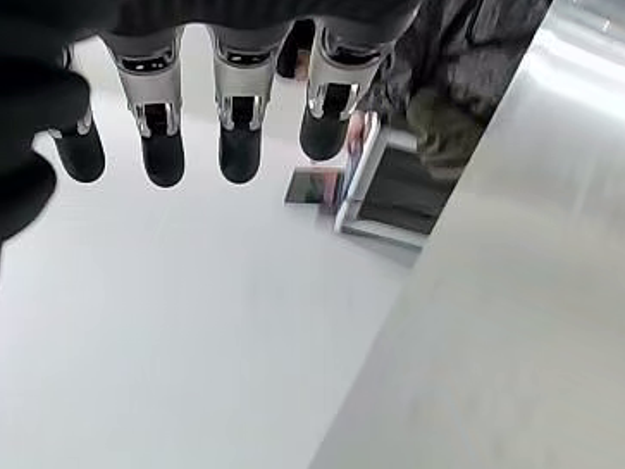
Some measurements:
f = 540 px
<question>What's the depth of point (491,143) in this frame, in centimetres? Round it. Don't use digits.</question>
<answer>Fifty-four centimetres</answer>
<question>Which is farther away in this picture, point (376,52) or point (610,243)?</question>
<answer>Point (610,243)</answer>
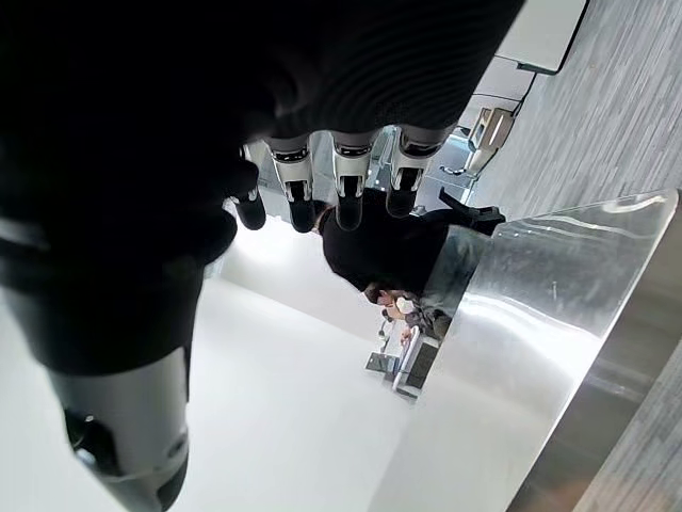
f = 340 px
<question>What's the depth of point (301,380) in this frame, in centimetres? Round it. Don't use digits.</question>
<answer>One hundred seventy-five centimetres</answer>
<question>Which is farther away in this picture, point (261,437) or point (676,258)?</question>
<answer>Point (261,437)</answer>
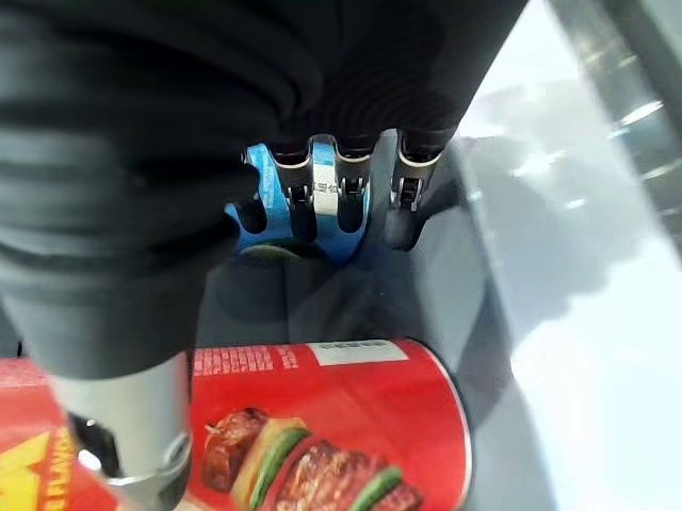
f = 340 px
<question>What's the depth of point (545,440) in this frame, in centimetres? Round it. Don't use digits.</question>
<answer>Nine centimetres</answer>
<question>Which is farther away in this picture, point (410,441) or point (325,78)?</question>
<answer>Point (410,441)</answer>
